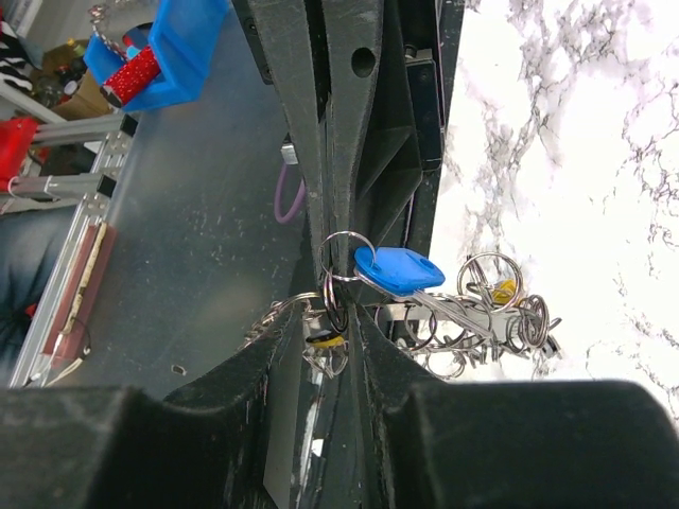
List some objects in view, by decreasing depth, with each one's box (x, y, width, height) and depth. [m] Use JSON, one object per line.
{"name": "cardboard box", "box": [31, 45, 81, 76], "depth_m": 1.750}
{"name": "metal key rack", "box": [8, 115, 129, 272], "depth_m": 0.671}
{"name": "blue plastic bin", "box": [84, 0, 145, 112], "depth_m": 0.630}
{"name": "red cylindrical container", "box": [101, 46, 59, 62], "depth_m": 0.609}

